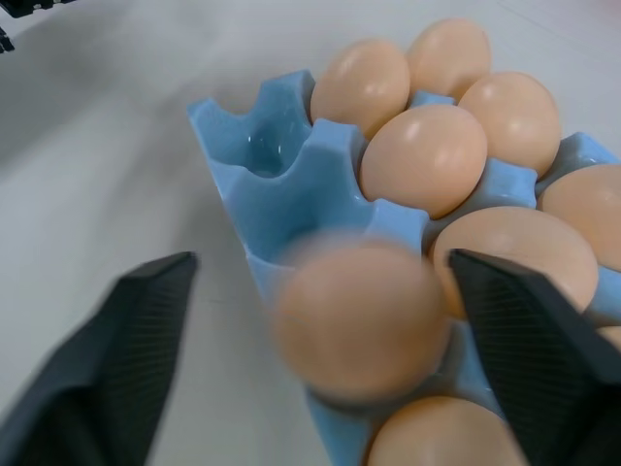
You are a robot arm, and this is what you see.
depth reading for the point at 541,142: 5.6 inches
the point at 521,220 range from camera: 4.4 inches
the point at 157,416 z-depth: 3.0 inches
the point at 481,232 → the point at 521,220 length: 0.5 inches
